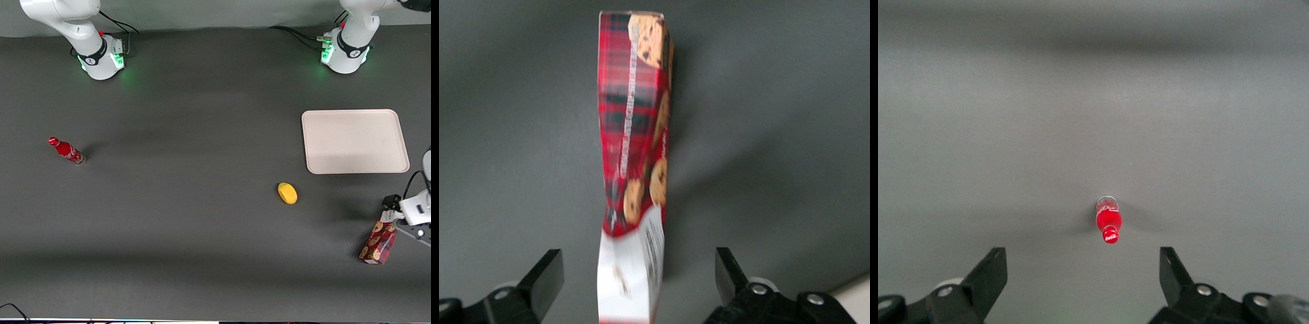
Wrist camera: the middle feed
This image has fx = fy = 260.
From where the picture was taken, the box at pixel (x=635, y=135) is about 17.2 centimeters away.
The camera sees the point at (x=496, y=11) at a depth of 24.6 centimeters.
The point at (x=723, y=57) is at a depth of 23.9 centimeters.
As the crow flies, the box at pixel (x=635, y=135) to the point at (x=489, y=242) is 23.3 centimeters.
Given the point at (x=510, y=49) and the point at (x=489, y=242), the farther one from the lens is the point at (x=489, y=242).
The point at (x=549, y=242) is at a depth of 28.6 centimeters.
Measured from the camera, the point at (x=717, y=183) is 26.1 centimeters away.
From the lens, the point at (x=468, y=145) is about 27.1 centimeters away.
